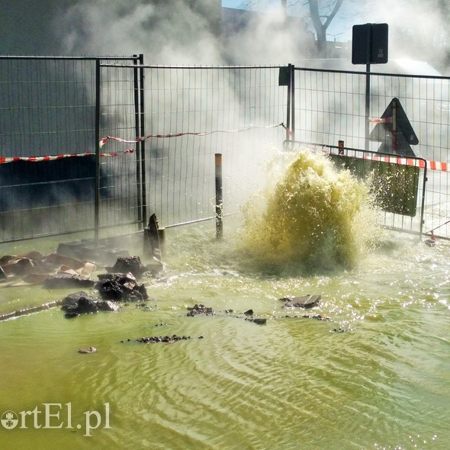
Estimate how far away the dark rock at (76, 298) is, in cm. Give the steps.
Endpoints: (61, 302), (96, 297)
True span ≈ 32.6 cm
Span in the image = sqrt((96 - 61)^2 + (302 - 297)^2) = 35 px
Focal length ≈ 740 px
Depth = focal length * true span / span in the image = 740 * 32.6 / 35 = 689.3 cm
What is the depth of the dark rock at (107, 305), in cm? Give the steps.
Endpoints: (97, 304), (118, 306)
True span ≈ 19.5 cm
Span in the image = sqrt((118 - 97)^2 + (306 - 304)^2) = 21 px
Depth = focal length * true span / span in the image = 740 * 19.5 / 21 = 687.1 cm
